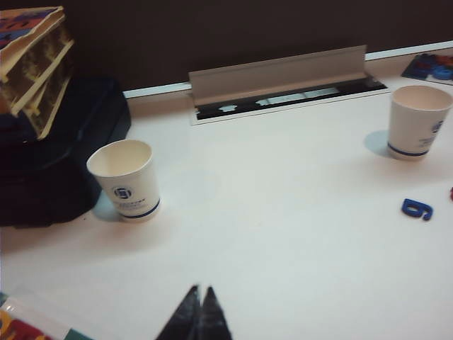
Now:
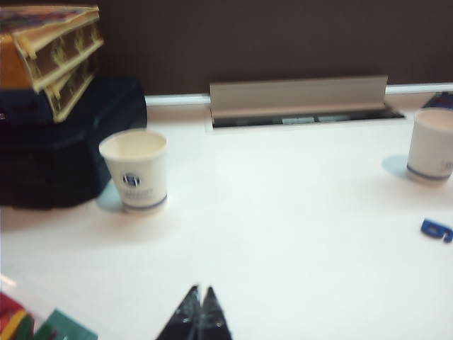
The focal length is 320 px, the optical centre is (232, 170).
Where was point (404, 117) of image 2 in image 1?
[385, 87]
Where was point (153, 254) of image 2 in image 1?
[154, 261]
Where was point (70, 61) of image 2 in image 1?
[43, 72]
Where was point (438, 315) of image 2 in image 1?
[418, 294]
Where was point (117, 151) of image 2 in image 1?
[106, 165]
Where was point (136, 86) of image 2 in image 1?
[114, 86]
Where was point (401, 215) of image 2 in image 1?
[383, 196]
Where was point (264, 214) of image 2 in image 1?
[254, 208]
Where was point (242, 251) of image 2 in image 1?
[237, 249]
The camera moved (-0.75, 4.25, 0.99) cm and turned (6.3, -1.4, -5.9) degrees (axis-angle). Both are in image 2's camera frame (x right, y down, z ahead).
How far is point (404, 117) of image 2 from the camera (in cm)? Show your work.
In image 1: (385, 87)
Lens distortion: small
Without the rotation = (385, 87) rotated by (-6.3, 1.4, 5.9) degrees = (398, 139)
Disparity in y = 139 - 117 = 22 px
Pixels from centre = 139 - 170 = -31 px
Depth = (focal length * move down - pixels from centre * move ahead) / disparity = (320 * 4.25 - (-31) * 0.99) / 22 = (1360 - (-30.69)) / 22 = 1390.69 / 22 = 63.2 cm
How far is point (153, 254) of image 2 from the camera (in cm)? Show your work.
In image 1: (154, 261)
Lens distortion: small
Without the rotation = (154, 261) rotated by (-6.3, 1.4, 5.9) degrees = (148, 291)
Disparity in y = 291 - 254 = 37 px
Pixels from centre = 291 - 170 = 121 px
Depth = (focal length * move down - pixels from centre * move ahead) / disparity = (320 * 4.25 - 121 * 0.99) / 37 = (1360 - 119.79) / 37 = 1240.21 / 37 = 33.5 cm
